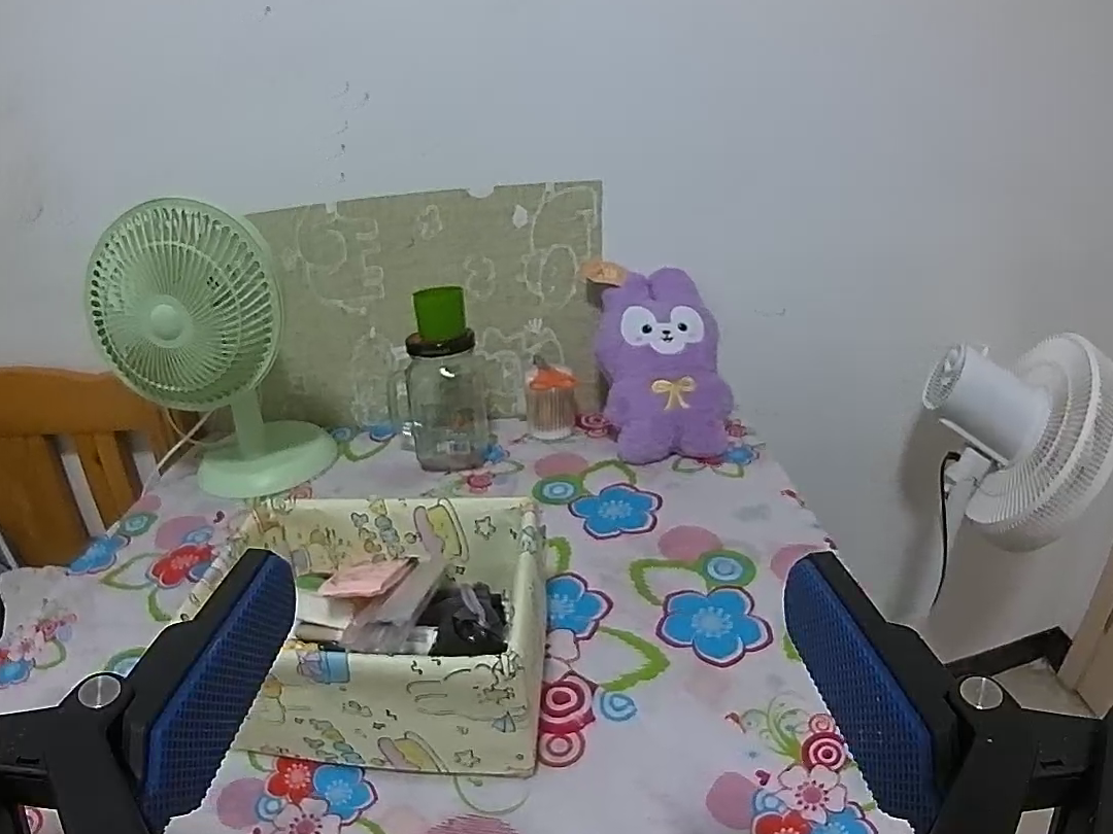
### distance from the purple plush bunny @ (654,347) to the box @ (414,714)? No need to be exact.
47 cm

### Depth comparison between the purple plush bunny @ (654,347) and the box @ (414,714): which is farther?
the purple plush bunny

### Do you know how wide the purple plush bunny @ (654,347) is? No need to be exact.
12 cm

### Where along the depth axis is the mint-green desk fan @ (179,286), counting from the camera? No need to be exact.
51 cm

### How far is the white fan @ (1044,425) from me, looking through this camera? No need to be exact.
59 cm

